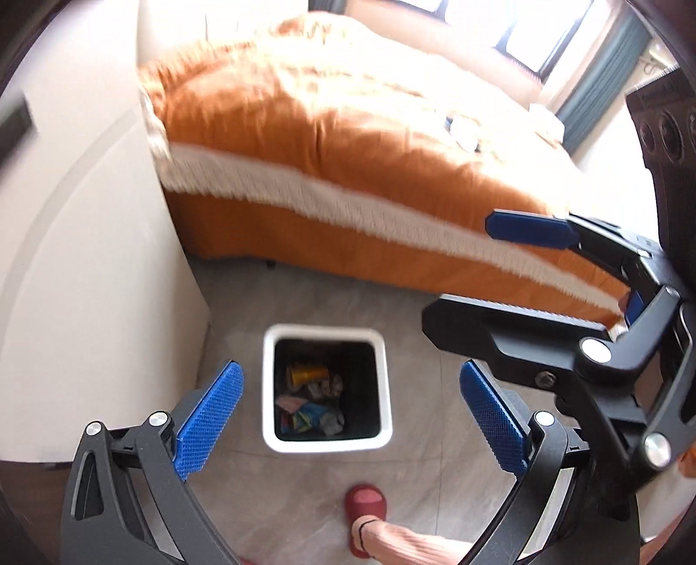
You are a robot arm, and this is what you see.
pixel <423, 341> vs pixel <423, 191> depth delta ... 37.7 centimeters.
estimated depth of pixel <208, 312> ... 56.9 centimeters.
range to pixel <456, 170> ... 43.4 centimeters.
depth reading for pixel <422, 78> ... 70.8 centimeters.
